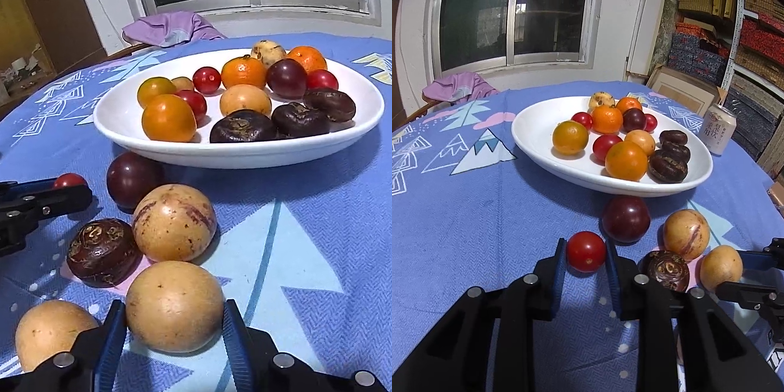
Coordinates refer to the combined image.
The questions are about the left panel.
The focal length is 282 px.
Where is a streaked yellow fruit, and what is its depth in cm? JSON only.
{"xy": [175, 222], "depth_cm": 13.5}
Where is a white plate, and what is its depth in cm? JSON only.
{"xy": [363, 100], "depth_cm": 18.1}
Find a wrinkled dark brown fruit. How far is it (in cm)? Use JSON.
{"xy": [104, 252], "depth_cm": 14.7}
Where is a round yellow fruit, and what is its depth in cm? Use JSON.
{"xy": [174, 307], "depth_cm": 10.9}
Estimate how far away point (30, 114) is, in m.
0.450
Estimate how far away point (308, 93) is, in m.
0.175
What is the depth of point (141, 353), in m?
0.127
